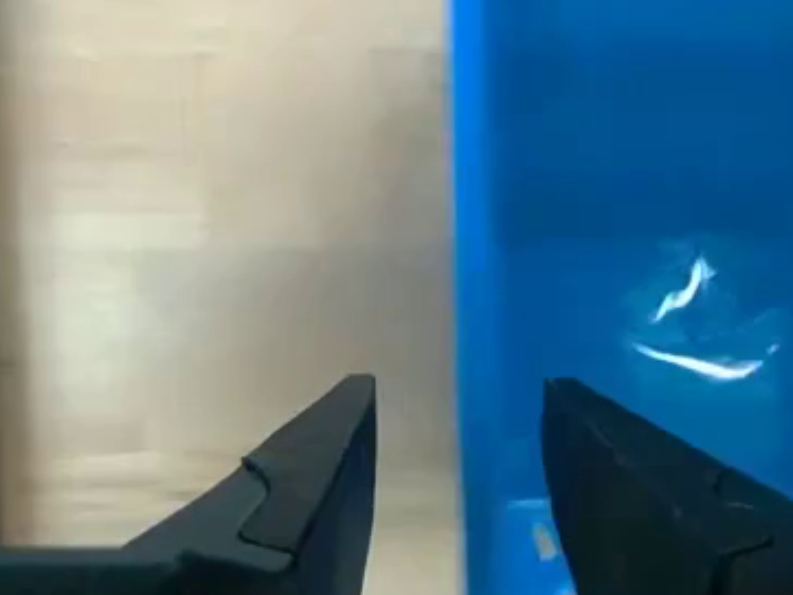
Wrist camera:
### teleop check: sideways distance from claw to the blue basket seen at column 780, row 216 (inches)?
right 3.0

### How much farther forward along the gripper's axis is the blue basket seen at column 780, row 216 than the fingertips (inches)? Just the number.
2.6

